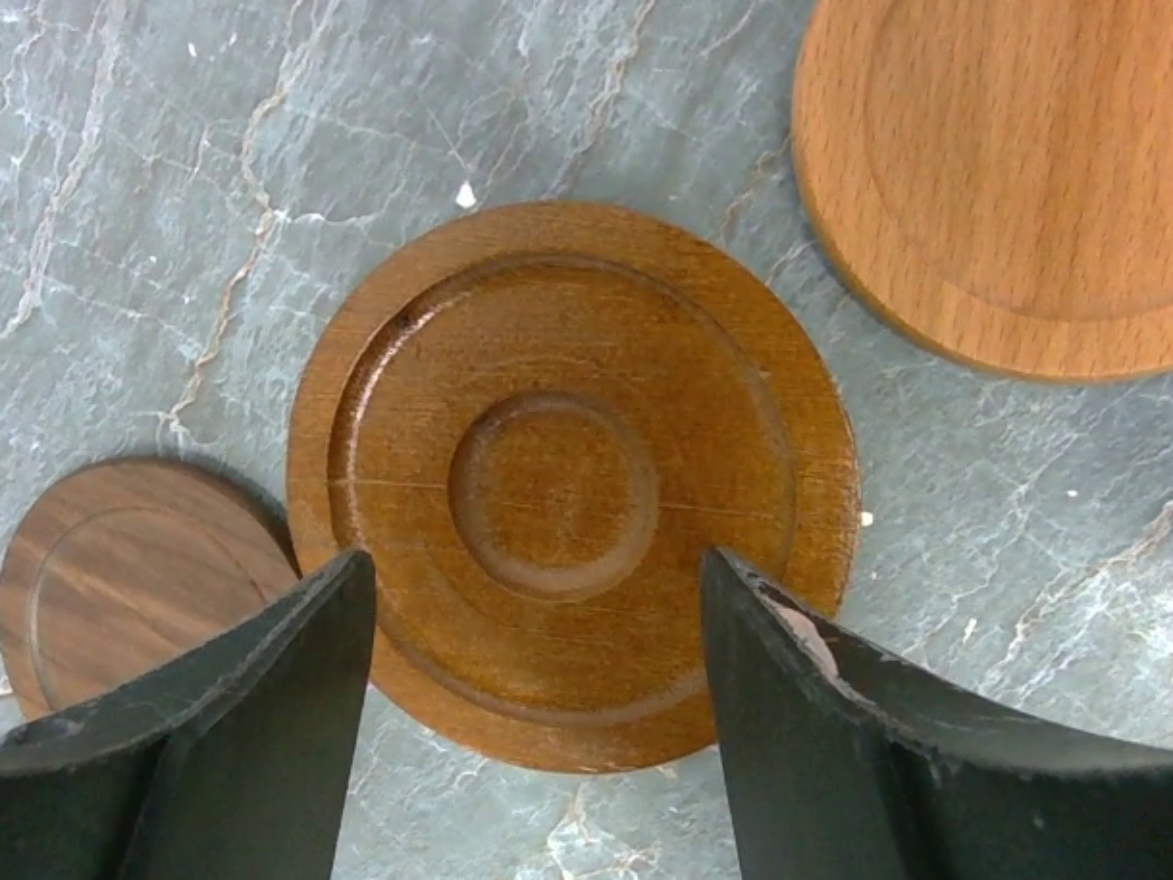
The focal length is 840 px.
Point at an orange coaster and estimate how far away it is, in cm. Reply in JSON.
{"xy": [569, 414], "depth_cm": 15.5}
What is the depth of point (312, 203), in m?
0.169
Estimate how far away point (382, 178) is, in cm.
16.4
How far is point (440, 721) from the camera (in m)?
0.168
